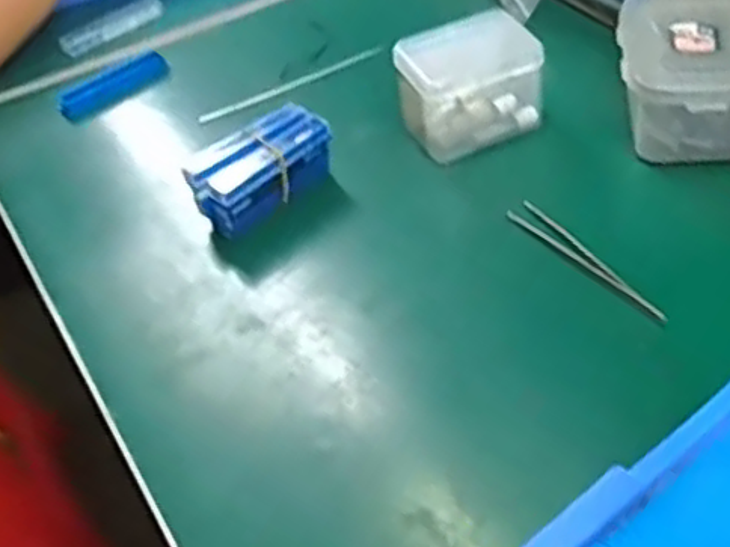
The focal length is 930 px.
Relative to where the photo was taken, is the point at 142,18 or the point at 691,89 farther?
the point at 142,18

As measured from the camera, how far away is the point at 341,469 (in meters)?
0.489

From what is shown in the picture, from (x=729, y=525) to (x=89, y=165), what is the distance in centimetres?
53.3

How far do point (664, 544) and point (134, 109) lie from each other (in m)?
0.560

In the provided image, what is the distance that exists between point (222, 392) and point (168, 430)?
0.035 meters

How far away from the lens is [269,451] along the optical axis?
49.8 centimetres

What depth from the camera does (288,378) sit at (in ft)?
1.755

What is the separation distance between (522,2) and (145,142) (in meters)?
0.321

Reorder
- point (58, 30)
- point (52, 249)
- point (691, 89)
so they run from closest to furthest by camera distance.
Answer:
1. point (691, 89)
2. point (52, 249)
3. point (58, 30)

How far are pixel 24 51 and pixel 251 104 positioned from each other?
21.4 cm

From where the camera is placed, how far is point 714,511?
300mm

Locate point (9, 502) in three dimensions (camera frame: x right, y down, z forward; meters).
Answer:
(-0.453, 0.296, 1.263)

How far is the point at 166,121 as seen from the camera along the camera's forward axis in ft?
2.378

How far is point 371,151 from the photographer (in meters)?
0.664

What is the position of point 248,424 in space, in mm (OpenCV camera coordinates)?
(-61, 81, 511)

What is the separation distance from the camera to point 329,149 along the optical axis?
653mm

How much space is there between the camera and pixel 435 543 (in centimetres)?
45.4

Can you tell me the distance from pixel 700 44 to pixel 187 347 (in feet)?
1.268

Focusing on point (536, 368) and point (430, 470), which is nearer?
point (430, 470)

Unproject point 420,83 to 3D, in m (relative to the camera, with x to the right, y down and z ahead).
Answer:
(0.038, -0.127, 0.626)

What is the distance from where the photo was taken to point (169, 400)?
531 millimetres

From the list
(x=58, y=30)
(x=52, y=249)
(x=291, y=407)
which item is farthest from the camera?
(x=58, y=30)

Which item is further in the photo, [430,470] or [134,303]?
[134,303]
